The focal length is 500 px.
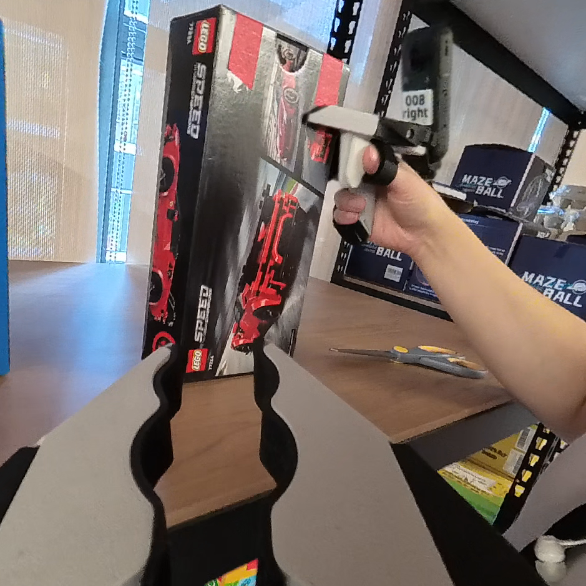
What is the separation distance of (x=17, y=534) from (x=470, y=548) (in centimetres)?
6.8

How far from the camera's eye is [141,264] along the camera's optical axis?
88.6 centimetres

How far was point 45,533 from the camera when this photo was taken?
0.219 feet

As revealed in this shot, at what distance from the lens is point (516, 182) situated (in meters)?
1.328

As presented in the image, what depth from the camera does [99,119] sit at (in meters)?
0.782

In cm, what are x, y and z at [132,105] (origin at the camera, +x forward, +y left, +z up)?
(81.8, 25.5, 27.5)

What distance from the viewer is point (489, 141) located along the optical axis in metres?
1.680

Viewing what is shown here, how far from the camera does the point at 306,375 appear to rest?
11.7 centimetres

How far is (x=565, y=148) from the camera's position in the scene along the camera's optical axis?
211.6 centimetres

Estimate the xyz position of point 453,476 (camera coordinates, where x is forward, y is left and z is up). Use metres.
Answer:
(1.118, -0.349, -0.421)

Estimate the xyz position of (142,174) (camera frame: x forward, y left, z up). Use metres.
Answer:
(0.857, 0.256, 0.183)

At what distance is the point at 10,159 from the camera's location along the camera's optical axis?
694 millimetres

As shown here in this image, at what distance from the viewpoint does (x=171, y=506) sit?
0.240 m
